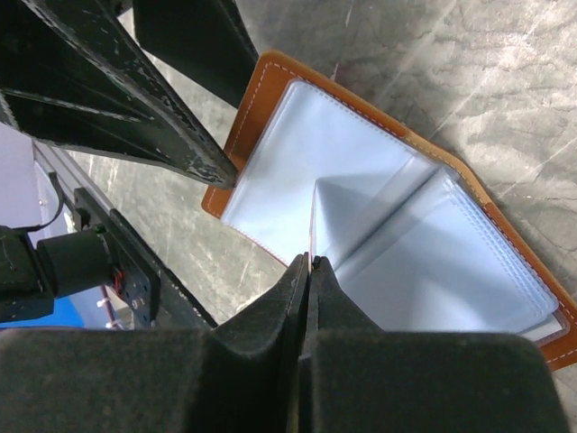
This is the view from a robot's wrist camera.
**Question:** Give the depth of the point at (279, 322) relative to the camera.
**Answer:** Its depth is about 8.4 cm.

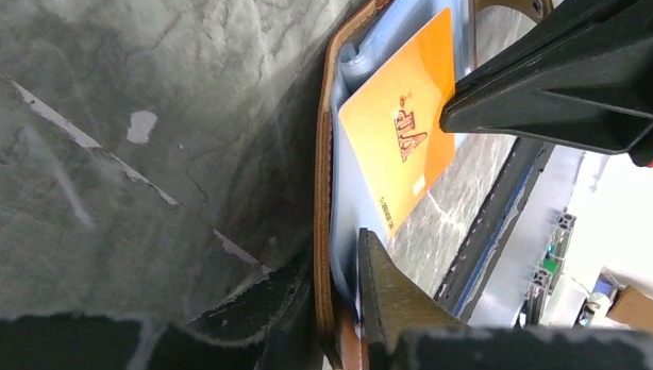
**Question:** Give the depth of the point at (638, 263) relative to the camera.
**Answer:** Its depth is about 200.7 cm.

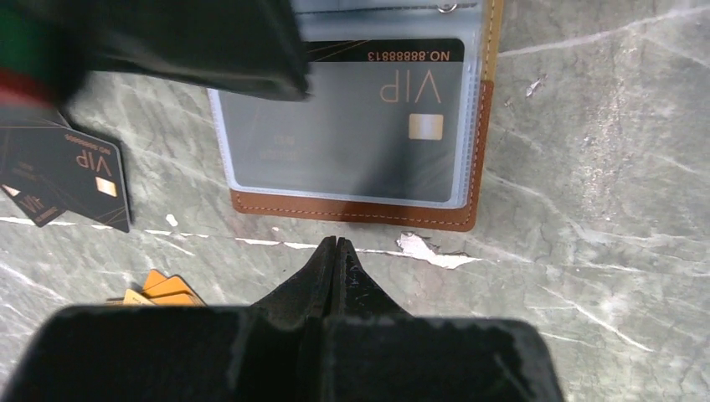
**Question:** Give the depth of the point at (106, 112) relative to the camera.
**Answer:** Its depth is about 16.6 cm.

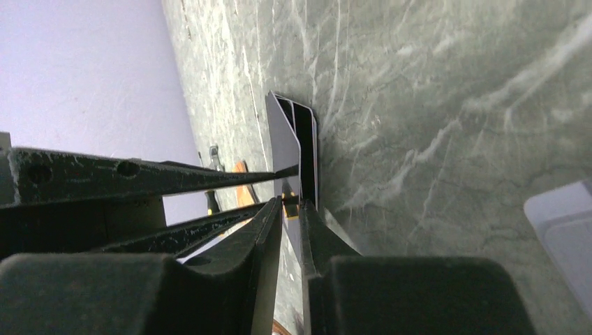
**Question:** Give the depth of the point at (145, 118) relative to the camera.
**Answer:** Its depth is about 65.8 cm.

